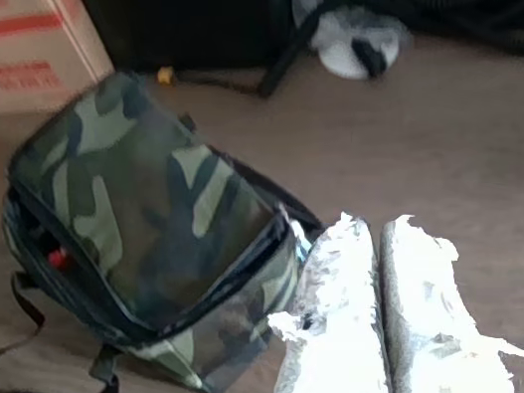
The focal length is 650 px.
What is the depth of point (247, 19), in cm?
87.1
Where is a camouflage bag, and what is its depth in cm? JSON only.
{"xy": [155, 235], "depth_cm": 64.7}
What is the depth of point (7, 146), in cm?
94.5
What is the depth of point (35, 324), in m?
0.809
